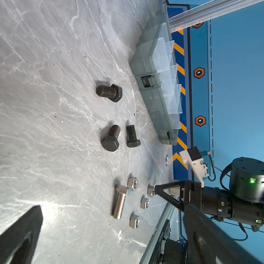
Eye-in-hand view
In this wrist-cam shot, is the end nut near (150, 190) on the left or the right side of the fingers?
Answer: right
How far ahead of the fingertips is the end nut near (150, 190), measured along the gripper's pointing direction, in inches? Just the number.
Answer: 8.8
